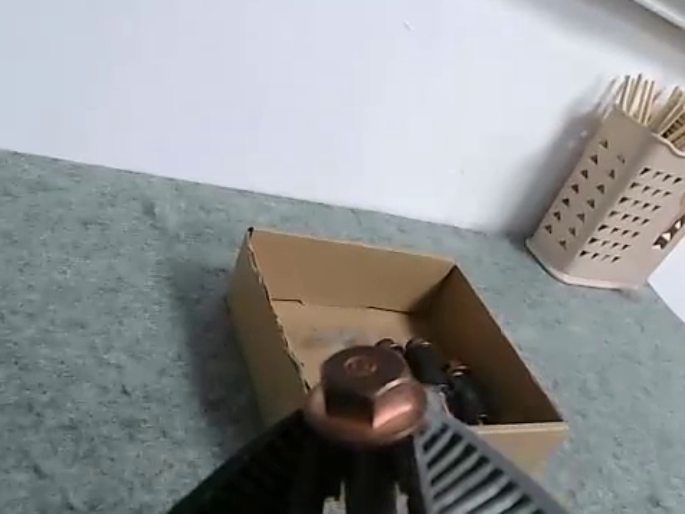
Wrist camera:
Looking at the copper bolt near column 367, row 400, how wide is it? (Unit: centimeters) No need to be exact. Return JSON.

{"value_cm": 2}

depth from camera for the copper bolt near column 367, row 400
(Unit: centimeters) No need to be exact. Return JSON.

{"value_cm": 11}

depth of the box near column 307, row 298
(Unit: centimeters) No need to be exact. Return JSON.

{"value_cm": 42}

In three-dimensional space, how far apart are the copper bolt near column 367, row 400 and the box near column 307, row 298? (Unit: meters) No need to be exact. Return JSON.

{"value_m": 0.31}

